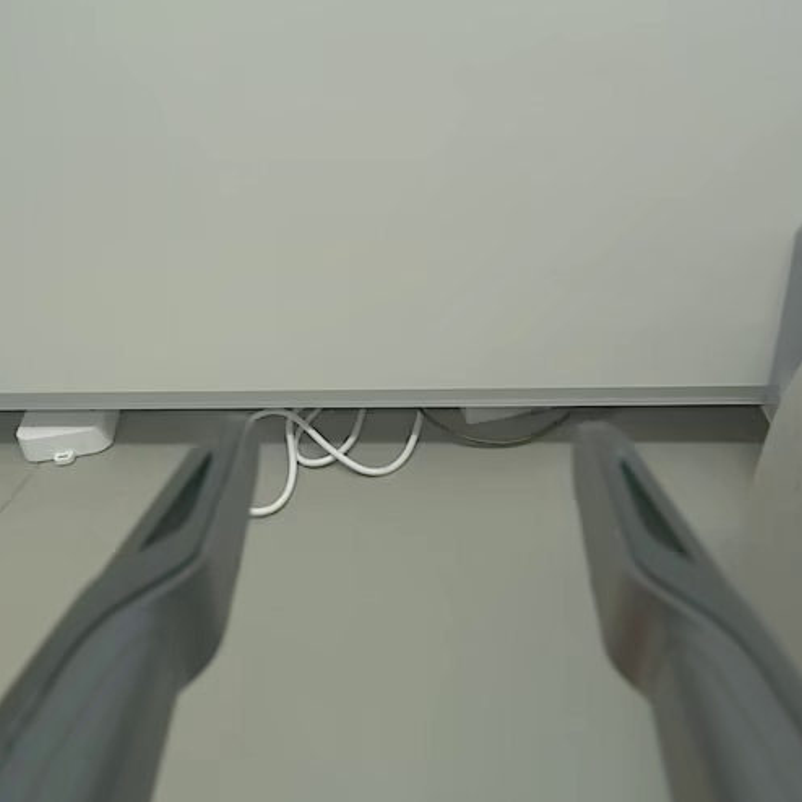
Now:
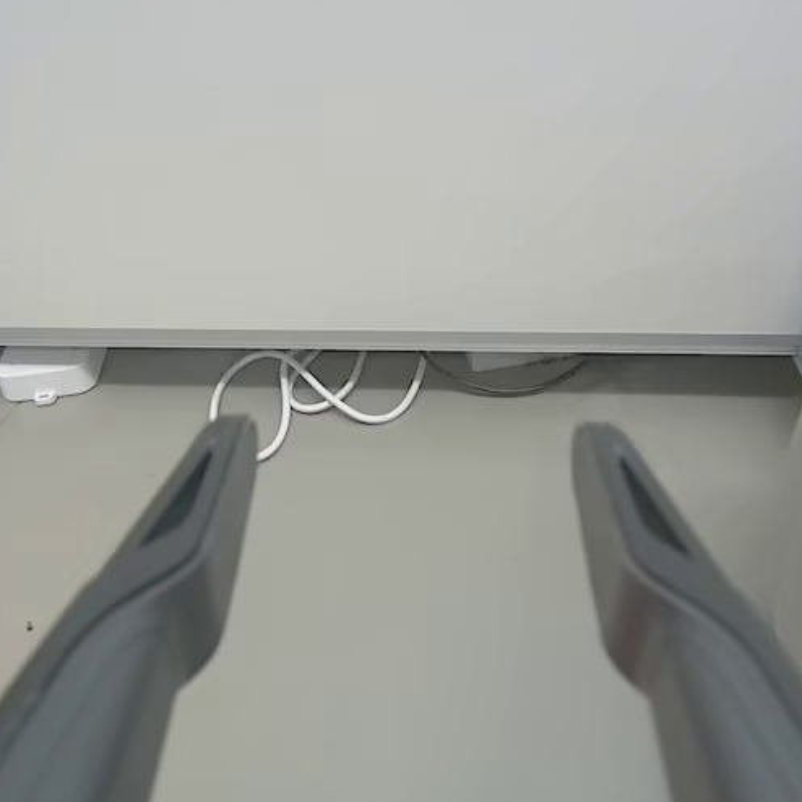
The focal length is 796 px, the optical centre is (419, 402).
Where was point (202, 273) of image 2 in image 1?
[213, 340]
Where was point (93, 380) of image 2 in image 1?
[109, 440]
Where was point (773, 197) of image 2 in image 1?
[735, 263]
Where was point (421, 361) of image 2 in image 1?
[418, 416]
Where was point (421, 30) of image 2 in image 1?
[412, 123]
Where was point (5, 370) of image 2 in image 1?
[26, 433]
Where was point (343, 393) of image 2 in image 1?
[345, 447]
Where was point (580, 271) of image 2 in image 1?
[562, 332]
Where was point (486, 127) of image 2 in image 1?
[473, 206]
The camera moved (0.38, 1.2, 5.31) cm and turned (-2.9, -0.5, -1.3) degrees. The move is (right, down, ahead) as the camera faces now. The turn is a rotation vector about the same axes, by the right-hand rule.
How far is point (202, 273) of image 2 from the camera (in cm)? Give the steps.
In image 1: (213, 340)
Lens distortion: small
Without the rotation = (213, 340) rotated by (2.9, 0.5, 1.3) degrees = (221, 295)
Shift in y = 295 - 273 = 22 px
Pixels from centre = 295 - 402 = -107 px
Depth = (focal length * move down - pixels from centre * move ahead) / shift = (796 * 1.2 - (-107) * 5.31) / 22 = (955.2 - (-568.17)) / 22 = 1523.37 / 22 = 69.2 cm
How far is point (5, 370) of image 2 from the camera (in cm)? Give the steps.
In image 1: (26, 433)
Lens distortion: small
Without the rotation = (26, 433) rotated by (2.9, 0.5, 1.3) degrees = (35, 384)
Shift in x = 35 - 5 = 30 px
Pixels from centre = 35 - 419 = -384 px
Depth = (focal length * move right - pixels from centre * move ahead) / shift = (796 * 0.38 - (-384) * 5.31) / 30 = (302.48 - (-2039.04)) / 30 = 2341.52 / 30 = 78.1 cm
